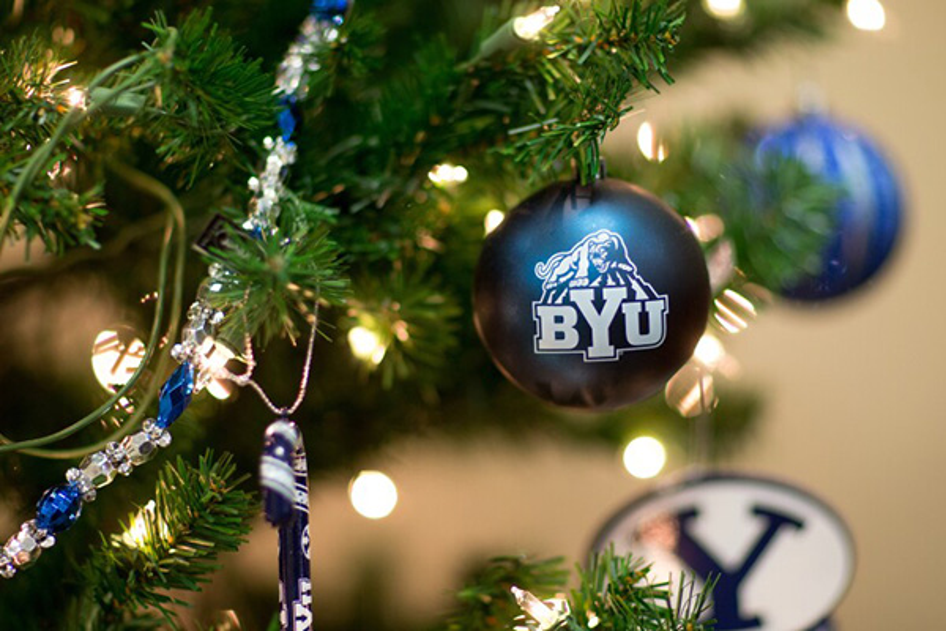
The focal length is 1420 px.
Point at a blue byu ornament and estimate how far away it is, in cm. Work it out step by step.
Position in the image: (590, 295)
Opposite edges: (476, 317), (707, 273)
Size in pixels = √((707 − 476)² + (317 − 273)²) = 235 px
Physical size ≈ 7.2 cm
Depth = focal length × physical size ÷ size in pixels = 1420 × 7.2 ÷ 235 = 43.5 cm
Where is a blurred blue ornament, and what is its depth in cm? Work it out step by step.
Position in the image: (853, 207)
Opposite edges: (823, 115), (861, 284)
Size in pixels = √((861 − 823)² + (284 − 115)²) = 173 px
Physical size ≈ 8.2 cm
Depth = focal length × physical size ÷ size in pixels = 1420 × 8.2 ÷ 173 = 67.3 cm
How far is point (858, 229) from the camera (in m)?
0.67
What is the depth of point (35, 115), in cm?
41.5
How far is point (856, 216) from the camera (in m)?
0.67
